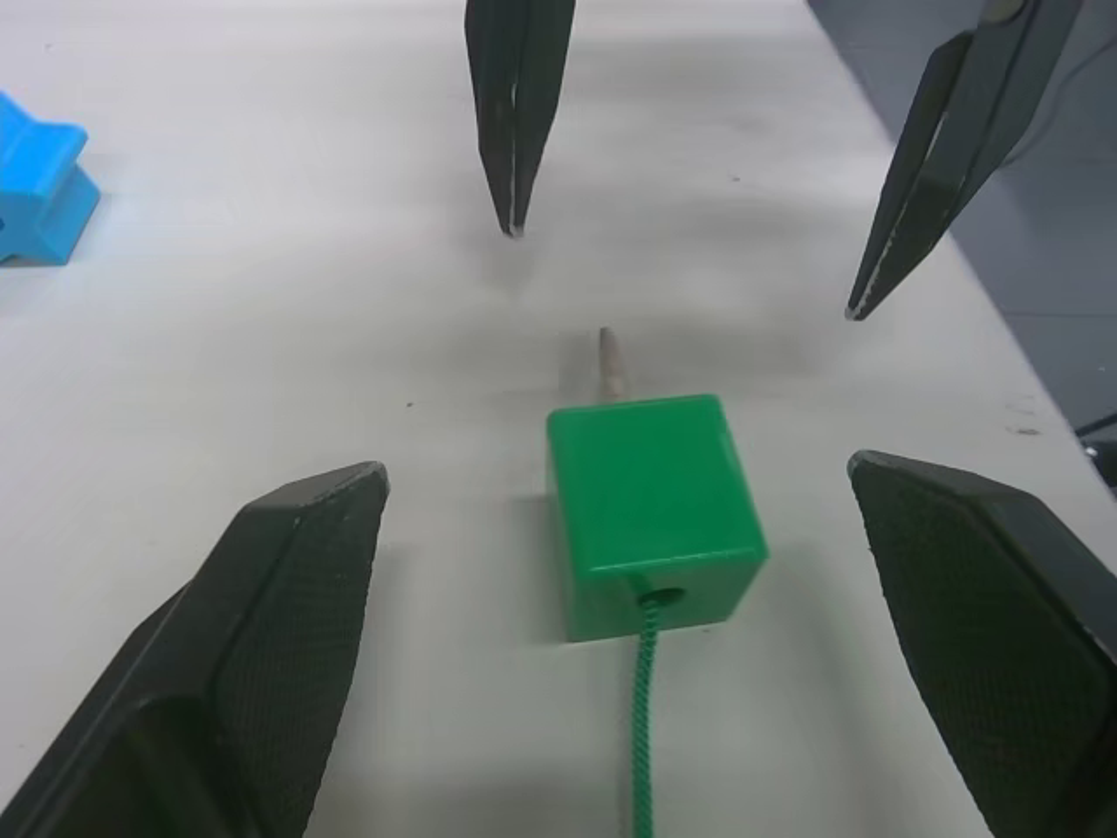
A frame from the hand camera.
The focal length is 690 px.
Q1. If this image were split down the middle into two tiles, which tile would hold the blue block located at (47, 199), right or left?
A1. left

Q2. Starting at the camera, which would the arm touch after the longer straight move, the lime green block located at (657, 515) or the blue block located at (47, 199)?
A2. the blue block

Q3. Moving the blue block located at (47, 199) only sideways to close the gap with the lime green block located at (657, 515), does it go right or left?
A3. right

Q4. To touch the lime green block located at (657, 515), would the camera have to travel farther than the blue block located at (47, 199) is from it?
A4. no

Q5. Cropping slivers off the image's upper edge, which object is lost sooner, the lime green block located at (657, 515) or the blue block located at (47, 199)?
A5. the blue block

